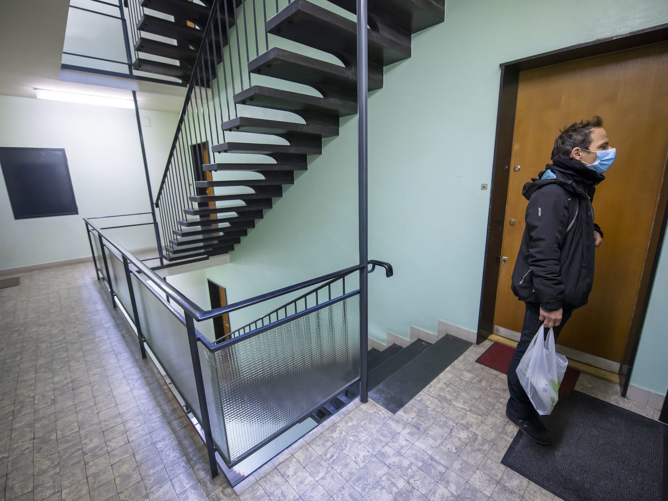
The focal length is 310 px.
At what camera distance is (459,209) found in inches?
89.8

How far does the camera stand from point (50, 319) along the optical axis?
3568 mm

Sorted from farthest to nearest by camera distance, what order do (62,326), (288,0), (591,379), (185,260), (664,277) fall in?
(185,260)
(62,326)
(288,0)
(591,379)
(664,277)

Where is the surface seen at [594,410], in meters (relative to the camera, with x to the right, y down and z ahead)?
(1.48, 0.91, 1.70)

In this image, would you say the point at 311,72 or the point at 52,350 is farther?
the point at 52,350

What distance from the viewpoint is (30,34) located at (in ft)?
9.61

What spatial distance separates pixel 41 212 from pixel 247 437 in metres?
6.47

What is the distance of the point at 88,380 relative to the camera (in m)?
2.43

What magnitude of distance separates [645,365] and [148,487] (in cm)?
271

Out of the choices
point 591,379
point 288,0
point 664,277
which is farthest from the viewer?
point 288,0

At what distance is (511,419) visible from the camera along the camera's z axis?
5.50 ft

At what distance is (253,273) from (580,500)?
4379 mm

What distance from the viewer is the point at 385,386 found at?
2050 millimetres

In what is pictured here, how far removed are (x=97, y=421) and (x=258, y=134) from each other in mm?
3360

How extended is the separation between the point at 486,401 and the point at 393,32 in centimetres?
256

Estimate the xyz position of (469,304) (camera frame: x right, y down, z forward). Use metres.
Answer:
(1.07, 0.43, 2.39)

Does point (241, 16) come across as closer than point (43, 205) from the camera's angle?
Yes

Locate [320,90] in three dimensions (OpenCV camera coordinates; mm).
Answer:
(-104, -1230, 2350)

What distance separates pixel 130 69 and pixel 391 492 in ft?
16.5

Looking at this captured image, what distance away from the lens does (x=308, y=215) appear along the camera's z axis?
3591mm

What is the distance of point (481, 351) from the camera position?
2308 millimetres

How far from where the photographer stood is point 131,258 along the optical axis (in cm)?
235

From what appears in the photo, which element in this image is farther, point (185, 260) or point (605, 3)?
point (185, 260)
